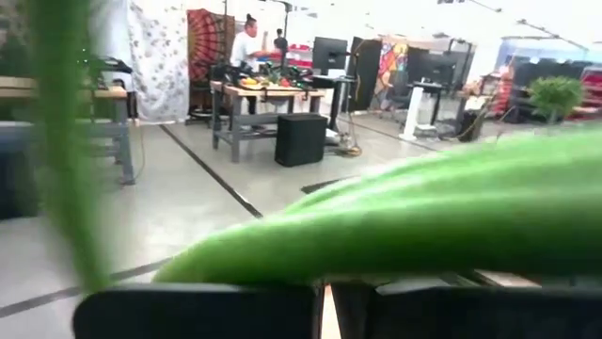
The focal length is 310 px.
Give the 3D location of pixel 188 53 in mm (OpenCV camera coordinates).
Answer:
(-1726, -1792, 4575)

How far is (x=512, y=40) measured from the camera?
4757 millimetres

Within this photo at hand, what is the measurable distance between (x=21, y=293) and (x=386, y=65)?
5.954 meters

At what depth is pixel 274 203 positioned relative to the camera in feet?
9.043

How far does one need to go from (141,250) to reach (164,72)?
10.967 ft

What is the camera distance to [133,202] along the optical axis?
8.405 ft

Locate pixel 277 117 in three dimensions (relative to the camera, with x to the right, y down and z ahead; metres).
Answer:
(-0.323, -0.683, 3.811)

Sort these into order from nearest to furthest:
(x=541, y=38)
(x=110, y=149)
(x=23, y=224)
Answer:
(x=23, y=224)
(x=110, y=149)
(x=541, y=38)

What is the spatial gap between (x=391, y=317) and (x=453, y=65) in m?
6.135

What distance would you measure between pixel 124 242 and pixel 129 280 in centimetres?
41.1

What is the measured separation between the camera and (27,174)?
2241mm

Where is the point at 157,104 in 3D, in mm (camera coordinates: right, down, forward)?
(-2206, -1030, 4600)

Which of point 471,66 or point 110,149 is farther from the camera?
point 471,66

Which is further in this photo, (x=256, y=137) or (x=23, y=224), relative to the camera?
(x=256, y=137)

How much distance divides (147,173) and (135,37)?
222.4 cm

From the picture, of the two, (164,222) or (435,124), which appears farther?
(435,124)

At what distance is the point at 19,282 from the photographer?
1.665 m

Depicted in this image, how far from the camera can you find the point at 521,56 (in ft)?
15.539

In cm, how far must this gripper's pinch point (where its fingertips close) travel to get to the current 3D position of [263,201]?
272.5

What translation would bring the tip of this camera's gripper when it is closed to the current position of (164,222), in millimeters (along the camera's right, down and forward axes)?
(-1077, 370, 2223)

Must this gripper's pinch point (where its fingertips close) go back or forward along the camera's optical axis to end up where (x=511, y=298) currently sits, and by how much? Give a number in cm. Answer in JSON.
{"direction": "back", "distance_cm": 7.5}

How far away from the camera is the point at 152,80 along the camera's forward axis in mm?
4445

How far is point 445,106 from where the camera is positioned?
5637 mm

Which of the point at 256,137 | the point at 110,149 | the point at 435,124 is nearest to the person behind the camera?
the point at 110,149

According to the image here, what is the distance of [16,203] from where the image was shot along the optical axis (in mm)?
2247

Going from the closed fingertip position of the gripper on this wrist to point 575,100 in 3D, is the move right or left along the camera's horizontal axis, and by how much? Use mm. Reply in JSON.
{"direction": "right", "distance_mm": 1276}

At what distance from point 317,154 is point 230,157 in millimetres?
1076
